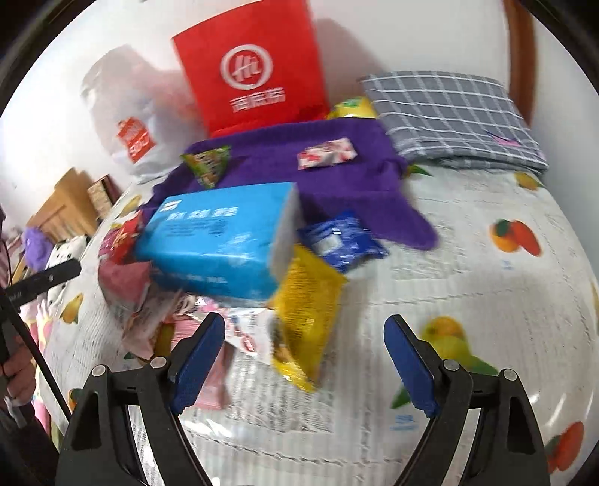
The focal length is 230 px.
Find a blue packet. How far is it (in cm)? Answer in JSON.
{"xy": [337, 240], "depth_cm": 19.0}
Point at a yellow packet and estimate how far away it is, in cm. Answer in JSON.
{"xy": [306, 297], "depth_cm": 13.4}
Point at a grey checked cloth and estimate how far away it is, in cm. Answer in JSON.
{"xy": [454, 120], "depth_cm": 27.4}
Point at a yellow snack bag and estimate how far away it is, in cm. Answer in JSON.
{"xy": [358, 107], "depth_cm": 32.5}
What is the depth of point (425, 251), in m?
0.190
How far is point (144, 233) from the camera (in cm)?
19.1
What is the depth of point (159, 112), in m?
0.304
